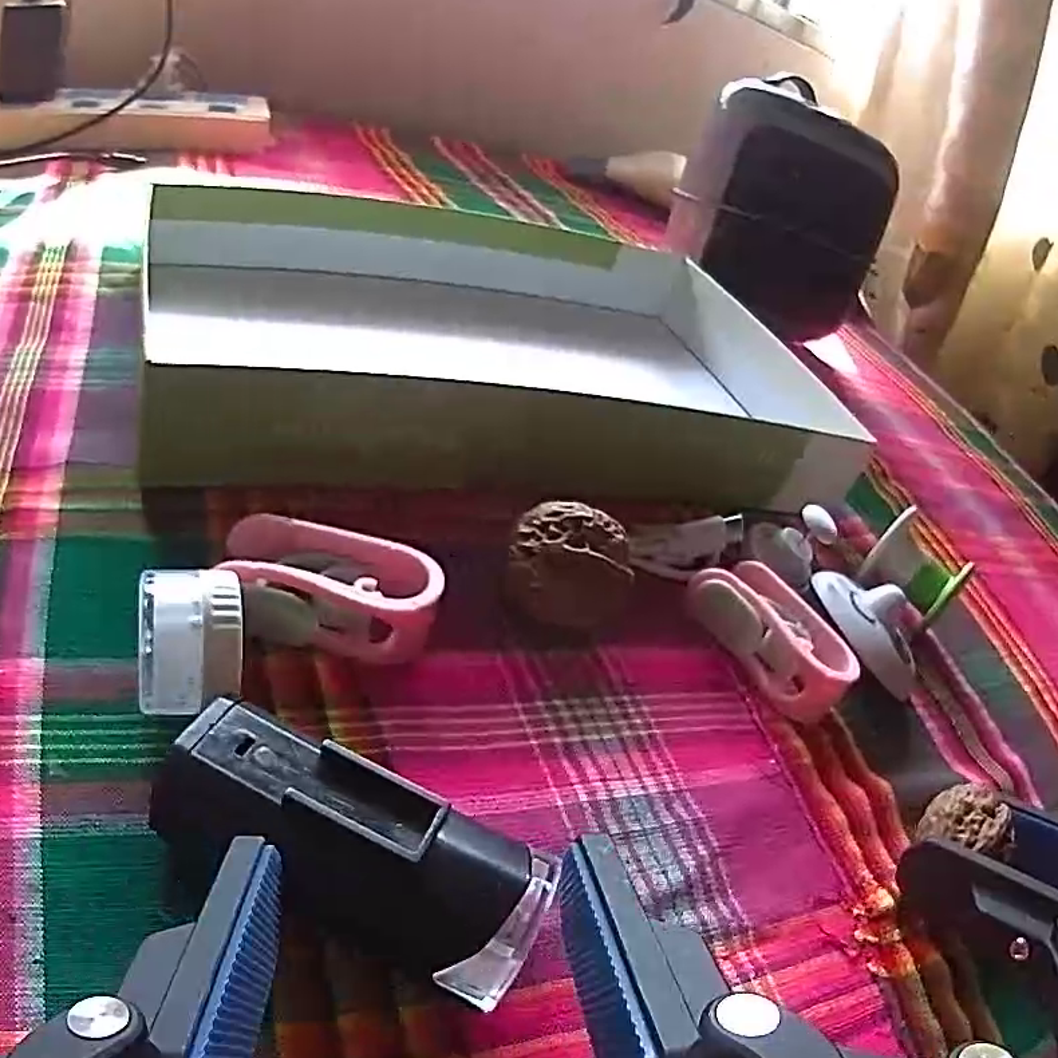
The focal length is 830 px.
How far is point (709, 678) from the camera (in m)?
0.200
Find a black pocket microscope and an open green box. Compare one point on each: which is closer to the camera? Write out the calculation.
Black pocket microscope: pixel (351, 844), depth ≈ 12.2 cm
Open green box: pixel (492, 342), depth ≈ 29.6 cm
Compare the depths: 12.2 < 29.6
Closer to the camera: black pocket microscope
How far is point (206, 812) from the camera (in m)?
0.127
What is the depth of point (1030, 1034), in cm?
14.5
